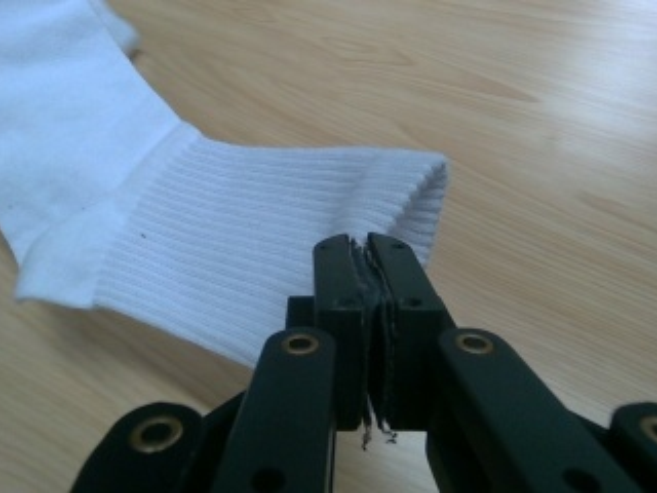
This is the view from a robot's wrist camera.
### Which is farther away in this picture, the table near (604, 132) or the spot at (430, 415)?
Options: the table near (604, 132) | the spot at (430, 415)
the table near (604, 132)

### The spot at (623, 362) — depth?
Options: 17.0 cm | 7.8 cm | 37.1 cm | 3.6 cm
17.0 cm

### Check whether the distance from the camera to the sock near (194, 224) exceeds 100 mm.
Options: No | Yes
Yes

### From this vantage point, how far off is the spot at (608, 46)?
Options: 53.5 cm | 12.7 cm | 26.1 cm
26.1 cm

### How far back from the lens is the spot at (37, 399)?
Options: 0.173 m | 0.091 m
0.173 m

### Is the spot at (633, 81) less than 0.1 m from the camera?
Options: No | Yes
No

